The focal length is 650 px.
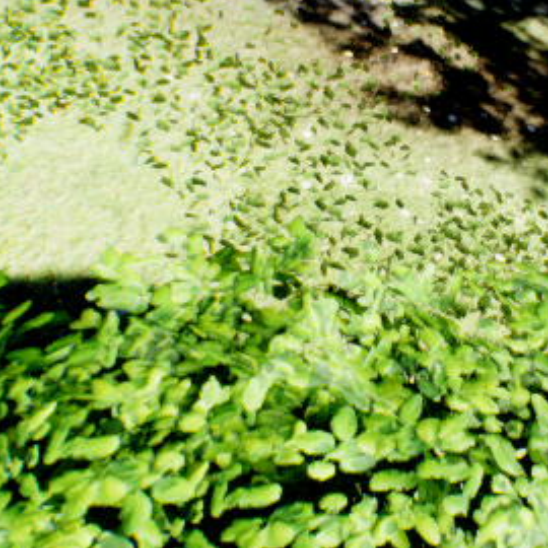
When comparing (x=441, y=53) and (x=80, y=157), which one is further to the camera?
(x=441, y=53)

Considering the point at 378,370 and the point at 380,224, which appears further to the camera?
the point at 380,224

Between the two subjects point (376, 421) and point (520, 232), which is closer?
point (376, 421)

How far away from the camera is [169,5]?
6030mm

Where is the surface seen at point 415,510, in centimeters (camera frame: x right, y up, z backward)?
(28, -45, -130)

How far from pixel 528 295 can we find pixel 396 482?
57 cm

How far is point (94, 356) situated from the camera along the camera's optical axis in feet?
4.93

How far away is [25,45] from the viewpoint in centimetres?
546

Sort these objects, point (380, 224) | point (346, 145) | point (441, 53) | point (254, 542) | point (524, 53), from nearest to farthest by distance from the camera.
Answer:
point (254, 542) → point (380, 224) → point (346, 145) → point (441, 53) → point (524, 53)

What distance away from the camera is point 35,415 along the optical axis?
147cm

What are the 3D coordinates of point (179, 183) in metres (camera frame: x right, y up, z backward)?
(-0.63, 0.66, -4.78)

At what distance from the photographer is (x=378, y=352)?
158 centimetres

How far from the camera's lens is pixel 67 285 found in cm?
421

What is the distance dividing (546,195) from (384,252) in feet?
5.48

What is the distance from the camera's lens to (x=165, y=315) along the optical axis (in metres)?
1.50

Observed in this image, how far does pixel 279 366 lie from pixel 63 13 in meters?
5.26

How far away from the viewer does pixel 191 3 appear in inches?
243

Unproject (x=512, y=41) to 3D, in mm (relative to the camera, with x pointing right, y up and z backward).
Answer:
(2619, 2570, -6576)

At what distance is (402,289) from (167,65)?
14.8 feet

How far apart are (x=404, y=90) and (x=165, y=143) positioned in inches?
88.2

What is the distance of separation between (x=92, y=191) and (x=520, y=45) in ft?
15.5

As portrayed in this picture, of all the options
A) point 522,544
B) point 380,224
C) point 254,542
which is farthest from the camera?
point 380,224

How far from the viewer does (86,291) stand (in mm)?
4189
